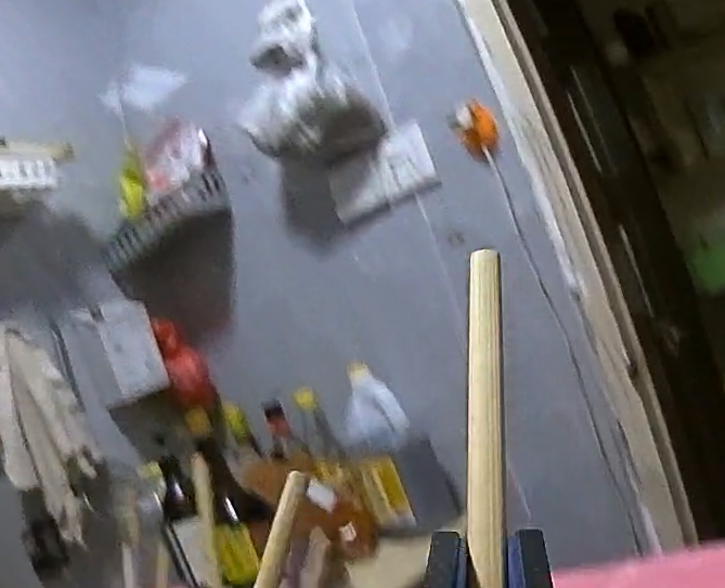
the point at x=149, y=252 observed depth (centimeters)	117.4
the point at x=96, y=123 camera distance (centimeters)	125.9
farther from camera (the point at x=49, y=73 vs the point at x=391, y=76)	point at x=49, y=73
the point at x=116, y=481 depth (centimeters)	102.7
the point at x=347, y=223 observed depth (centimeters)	100.0
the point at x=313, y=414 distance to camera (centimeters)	105.2
